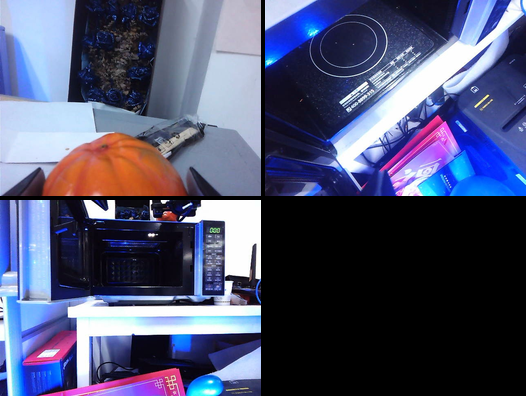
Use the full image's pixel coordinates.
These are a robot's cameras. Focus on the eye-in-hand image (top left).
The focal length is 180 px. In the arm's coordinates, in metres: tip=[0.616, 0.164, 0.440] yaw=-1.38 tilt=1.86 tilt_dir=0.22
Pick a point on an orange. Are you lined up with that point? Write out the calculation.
Orange: pixel (114, 167)
Where the gripper would land if lowered vertically: (115, 169)
Offset right in the picture ≈ 0.000 m
Offset up in the picture ≈ -0.015 m
Picture right, in the arm's axes = (cos(yaw), sin(yaw)) = (cos(-1.38), sin(-1.38)) = (0.190, -0.982)
Picture up, in the arm's axes = (-sin(yaw), cos(yaw)) = (0.982, 0.190)
Move = offset right × picture right + offset up × picture up = 0.000 × (0.190, -0.982) + (-0.015) × (0.982, 0.190) = (-0.015, -0.003) m
Target = tip + move = (0.616, 0.164) + (-0.015, -0.003) = (0.601, 0.161) m
Distance to move = √((-0.015)² + (-0.003)²) = 0.015 m
Lined up (within 0.02 m)? 0.015 < 0.02, so yes
